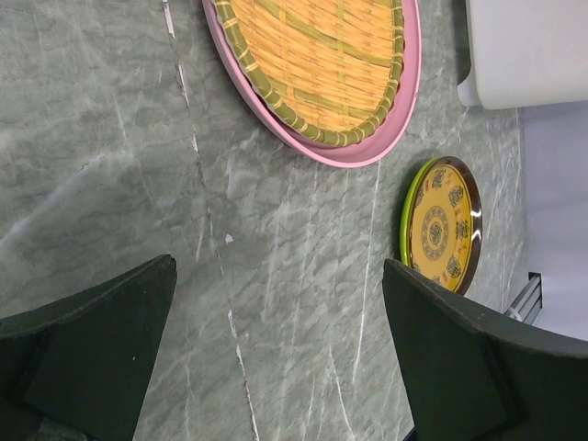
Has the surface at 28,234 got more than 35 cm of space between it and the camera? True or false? False.
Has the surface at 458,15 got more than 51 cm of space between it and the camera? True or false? False.
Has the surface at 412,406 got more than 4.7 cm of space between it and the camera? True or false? True.
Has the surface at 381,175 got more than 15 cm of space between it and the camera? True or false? True.
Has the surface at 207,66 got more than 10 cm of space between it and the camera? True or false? True.
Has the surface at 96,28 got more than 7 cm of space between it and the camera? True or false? True.
